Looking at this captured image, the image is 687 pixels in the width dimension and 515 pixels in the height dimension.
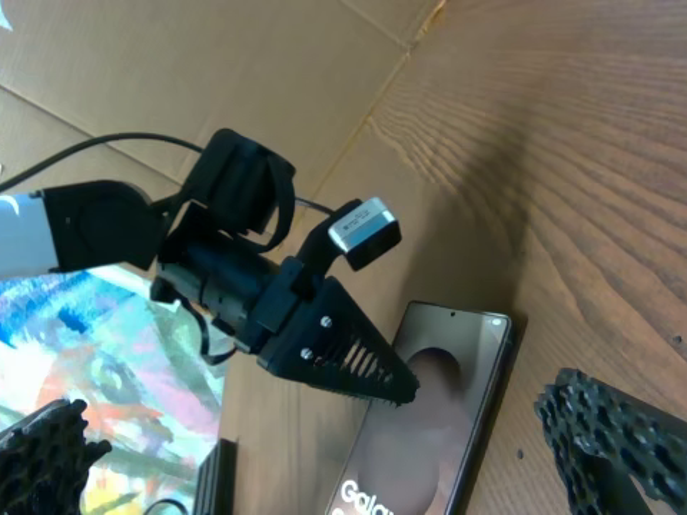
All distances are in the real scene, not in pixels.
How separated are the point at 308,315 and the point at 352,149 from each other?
0.522m

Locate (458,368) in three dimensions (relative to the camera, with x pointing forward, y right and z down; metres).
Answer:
(0.285, 0.068, 0.066)

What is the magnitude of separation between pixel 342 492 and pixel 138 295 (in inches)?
27.07

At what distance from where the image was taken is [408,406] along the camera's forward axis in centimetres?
30.9

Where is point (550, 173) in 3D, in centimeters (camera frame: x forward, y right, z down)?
(31.8, 13.5, -5.5)

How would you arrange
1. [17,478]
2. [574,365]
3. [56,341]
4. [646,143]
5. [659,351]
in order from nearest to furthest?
[17,478], [659,351], [574,365], [646,143], [56,341]

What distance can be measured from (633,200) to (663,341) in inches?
3.18

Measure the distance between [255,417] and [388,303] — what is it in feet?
0.813

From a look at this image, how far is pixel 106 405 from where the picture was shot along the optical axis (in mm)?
967

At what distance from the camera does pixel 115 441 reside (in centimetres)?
100.8

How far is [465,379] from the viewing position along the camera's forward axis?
0.904 feet

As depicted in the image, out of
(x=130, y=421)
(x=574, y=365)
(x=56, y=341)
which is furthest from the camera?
(x=130, y=421)

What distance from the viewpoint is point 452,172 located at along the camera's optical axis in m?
0.432

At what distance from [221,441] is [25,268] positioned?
0.367 m

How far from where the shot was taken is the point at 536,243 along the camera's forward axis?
297 millimetres

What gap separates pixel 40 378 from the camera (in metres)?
0.919

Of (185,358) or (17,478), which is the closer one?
(17,478)

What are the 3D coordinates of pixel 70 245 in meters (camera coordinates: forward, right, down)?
(0.278, -0.173, -0.008)

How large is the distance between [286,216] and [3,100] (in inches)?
25.79

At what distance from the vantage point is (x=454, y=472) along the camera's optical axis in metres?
0.252

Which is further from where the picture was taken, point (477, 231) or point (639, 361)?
point (477, 231)

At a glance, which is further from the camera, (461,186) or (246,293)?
(461,186)

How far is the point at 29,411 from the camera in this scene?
0.948 m
